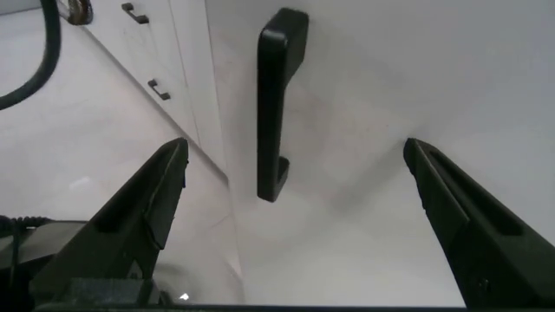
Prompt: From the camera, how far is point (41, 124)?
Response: 101.7 centimetres

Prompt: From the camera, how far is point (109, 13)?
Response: 88.7 centimetres

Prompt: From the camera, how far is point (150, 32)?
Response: 69.0 centimetres

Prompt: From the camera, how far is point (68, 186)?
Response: 85.7 centimetres

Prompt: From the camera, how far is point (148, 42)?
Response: 73.6 centimetres

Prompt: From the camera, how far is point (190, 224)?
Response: 79.4 centimetres

